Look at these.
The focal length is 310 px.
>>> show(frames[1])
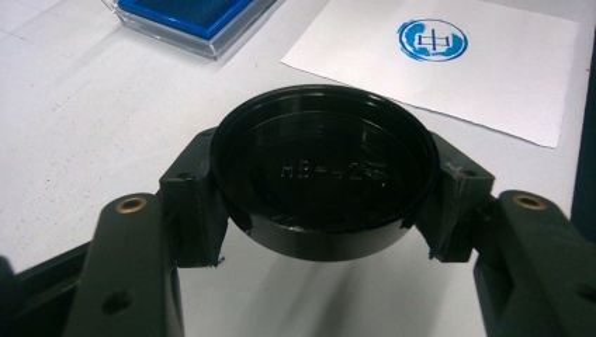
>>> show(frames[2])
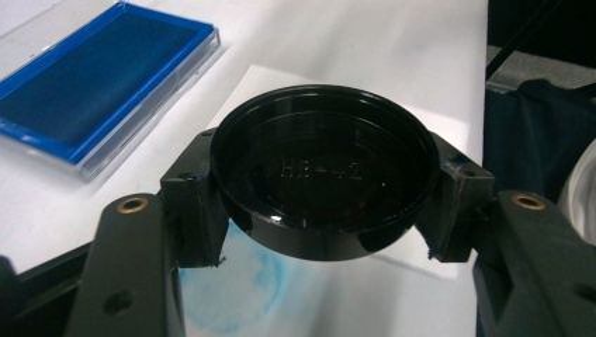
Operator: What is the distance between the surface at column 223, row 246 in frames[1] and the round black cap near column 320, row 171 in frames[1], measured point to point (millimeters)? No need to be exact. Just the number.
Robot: 69
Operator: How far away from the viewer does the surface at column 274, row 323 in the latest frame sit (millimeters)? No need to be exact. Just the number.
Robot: 127
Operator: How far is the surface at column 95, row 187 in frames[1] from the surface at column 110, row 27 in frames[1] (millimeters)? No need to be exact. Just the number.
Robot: 136
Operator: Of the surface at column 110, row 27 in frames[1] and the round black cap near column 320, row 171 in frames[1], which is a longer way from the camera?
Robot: surface at column 110, row 27 in frames[1]
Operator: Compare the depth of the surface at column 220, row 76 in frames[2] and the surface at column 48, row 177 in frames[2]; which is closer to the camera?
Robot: surface at column 48, row 177 in frames[2]
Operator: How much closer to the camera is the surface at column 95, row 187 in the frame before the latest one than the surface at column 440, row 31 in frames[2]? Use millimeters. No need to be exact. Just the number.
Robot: 102
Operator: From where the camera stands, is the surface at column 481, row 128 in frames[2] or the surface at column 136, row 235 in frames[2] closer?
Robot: surface at column 136, row 235 in frames[2]
